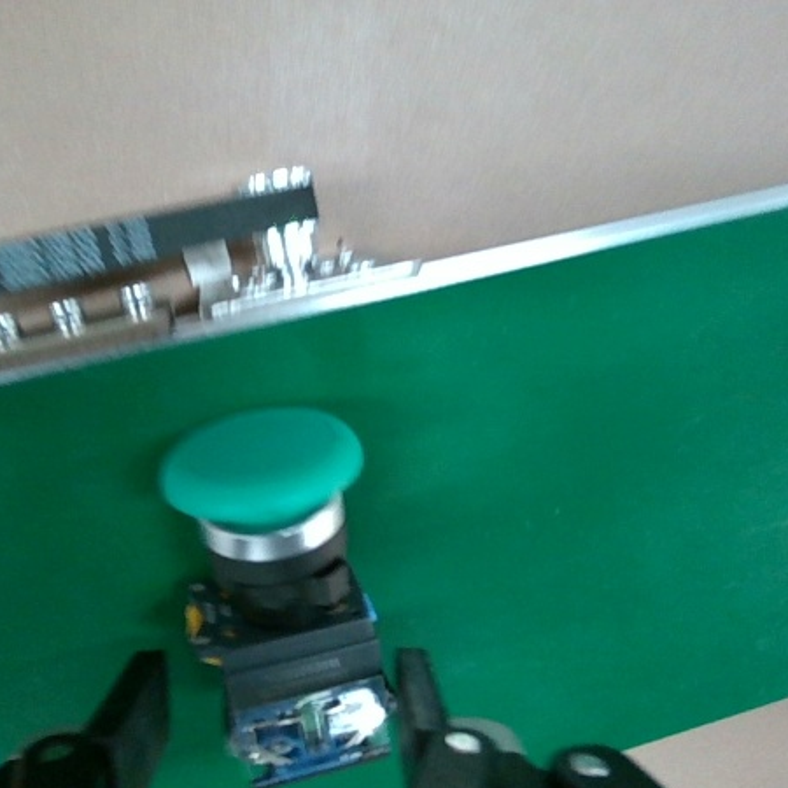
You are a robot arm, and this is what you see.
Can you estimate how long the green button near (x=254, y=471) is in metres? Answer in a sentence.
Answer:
The true length of the green button near (x=254, y=471), not its pixel size, is 0.043 meters.
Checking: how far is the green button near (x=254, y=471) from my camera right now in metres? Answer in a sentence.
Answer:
The distance from the camera to the green button near (x=254, y=471) is 0.141 meters.
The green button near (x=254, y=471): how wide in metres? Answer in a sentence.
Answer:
Edge to edge, the green button near (x=254, y=471) spans 0.026 meters.
